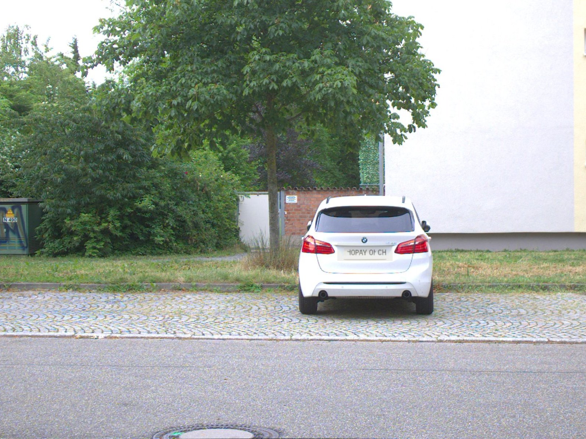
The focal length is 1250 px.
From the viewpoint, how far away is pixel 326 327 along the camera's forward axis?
15.4m

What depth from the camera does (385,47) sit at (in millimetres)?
20764

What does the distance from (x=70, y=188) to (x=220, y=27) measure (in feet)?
30.1

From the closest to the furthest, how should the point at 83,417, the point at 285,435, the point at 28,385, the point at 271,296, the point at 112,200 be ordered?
the point at 285,435, the point at 83,417, the point at 28,385, the point at 271,296, the point at 112,200

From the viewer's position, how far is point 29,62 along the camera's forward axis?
6118 cm

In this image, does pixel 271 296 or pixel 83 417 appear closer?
pixel 83 417

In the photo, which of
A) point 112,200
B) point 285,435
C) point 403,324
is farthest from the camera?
point 112,200

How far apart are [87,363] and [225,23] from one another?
11618 mm

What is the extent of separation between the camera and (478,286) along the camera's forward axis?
64.7ft

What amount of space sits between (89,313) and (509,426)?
32.4ft

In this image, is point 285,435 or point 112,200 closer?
point 285,435

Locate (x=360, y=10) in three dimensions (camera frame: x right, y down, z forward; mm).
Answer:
(1093, -3363, 20334)

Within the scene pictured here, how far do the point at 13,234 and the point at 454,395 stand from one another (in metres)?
22.5

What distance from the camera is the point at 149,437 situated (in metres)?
7.47

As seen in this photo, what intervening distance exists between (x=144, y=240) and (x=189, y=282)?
382 inches

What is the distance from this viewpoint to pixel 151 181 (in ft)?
95.4

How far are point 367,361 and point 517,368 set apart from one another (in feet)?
4.37

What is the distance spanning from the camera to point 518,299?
18500mm

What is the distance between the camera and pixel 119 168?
28.8 m

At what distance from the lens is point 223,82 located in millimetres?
20544

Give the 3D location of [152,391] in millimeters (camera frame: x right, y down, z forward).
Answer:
(-1042, 1275, 9331)

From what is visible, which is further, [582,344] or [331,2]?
[331,2]

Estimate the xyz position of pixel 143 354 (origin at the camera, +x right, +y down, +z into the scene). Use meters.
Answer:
(-1.41, 1.27, 11.81)
